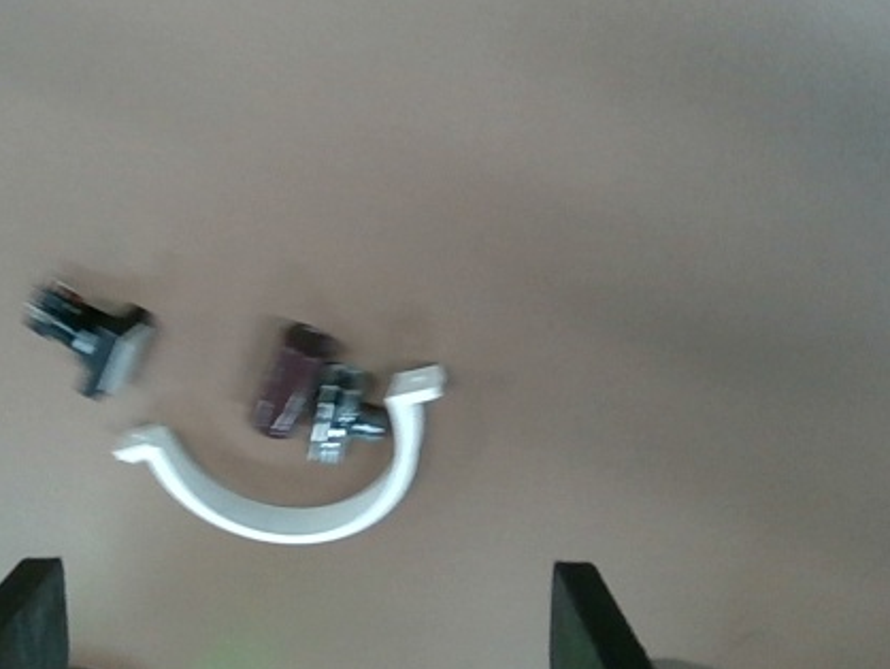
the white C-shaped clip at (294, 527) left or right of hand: left
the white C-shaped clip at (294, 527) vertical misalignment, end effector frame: down: 4.3 in
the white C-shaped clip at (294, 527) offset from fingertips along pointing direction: 13.0 in
